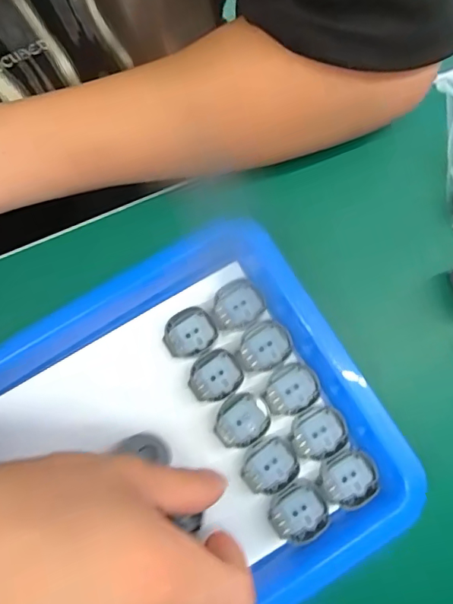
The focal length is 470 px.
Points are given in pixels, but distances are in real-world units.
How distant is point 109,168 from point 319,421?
0.173 meters

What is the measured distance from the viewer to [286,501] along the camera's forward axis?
0.234 metres

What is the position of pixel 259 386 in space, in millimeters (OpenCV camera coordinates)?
(17, 44, 246)

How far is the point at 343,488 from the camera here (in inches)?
9.27

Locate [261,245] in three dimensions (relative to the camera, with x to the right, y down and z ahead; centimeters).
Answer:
(1.8, -3.0, 24.6)

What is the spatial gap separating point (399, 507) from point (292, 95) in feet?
0.655

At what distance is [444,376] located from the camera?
26.6 cm

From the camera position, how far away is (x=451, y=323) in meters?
0.265

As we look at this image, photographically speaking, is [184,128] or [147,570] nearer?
[147,570]

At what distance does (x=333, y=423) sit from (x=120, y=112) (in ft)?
0.626

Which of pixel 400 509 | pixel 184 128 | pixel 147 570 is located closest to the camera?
pixel 147 570

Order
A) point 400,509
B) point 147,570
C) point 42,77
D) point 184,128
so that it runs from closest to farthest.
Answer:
1. point 147,570
2. point 400,509
3. point 184,128
4. point 42,77

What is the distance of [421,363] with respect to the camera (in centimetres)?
26.8

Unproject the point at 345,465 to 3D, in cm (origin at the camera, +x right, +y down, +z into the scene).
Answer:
(6.0, 8.2, 23.8)

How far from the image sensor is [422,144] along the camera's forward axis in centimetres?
27.4

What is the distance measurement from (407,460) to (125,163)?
8.12 inches

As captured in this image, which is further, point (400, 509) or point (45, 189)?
point (45, 189)

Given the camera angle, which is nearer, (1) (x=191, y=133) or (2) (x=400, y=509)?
(2) (x=400, y=509)

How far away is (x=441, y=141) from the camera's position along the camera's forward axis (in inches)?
10.75

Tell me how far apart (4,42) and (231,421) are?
22.8 cm

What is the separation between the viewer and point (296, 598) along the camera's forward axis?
0.706ft

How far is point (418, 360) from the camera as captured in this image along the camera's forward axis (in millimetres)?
268
